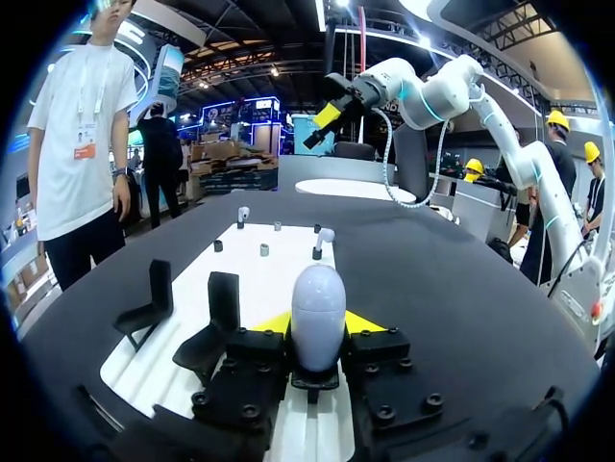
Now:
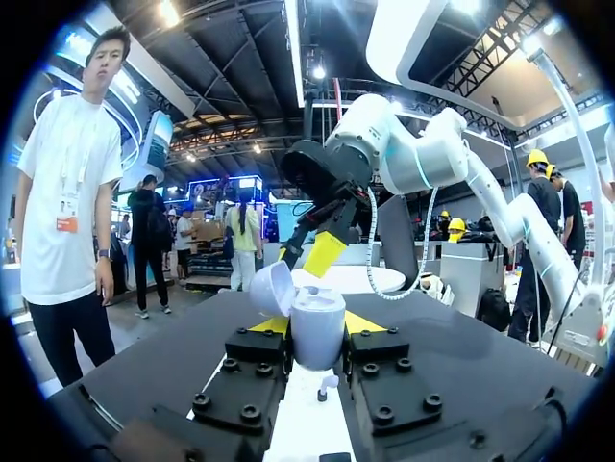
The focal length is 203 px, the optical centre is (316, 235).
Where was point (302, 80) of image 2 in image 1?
[323, 5]
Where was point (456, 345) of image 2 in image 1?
[457, 249]
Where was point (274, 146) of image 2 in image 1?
[293, 69]
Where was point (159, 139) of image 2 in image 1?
[168, 70]
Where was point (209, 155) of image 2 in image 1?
[224, 80]
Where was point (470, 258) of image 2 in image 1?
[483, 201]
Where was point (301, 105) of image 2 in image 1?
[322, 29]
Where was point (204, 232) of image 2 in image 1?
[218, 152]
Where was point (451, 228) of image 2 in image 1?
[468, 167]
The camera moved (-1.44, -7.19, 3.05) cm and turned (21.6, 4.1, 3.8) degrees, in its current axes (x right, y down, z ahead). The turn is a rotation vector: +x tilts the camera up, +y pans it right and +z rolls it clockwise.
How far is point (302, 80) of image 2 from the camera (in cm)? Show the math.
In image 1: (323, 5)
Lens distortion: too large to triangulate
Depth by eye ≈ 246.4 cm
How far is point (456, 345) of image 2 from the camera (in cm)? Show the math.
In image 1: (457, 249)
Lens distortion: too large to triangulate
Depth by eye ≈ 24.7 cm
